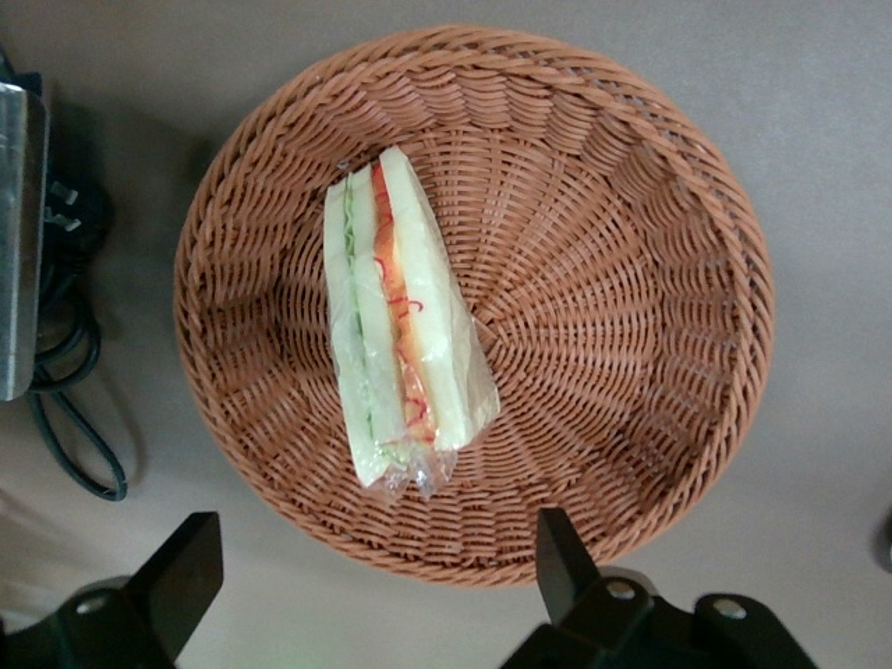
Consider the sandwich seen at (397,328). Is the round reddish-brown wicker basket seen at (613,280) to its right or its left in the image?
right

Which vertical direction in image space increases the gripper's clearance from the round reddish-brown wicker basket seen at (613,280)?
down

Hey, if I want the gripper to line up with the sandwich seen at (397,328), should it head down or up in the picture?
up

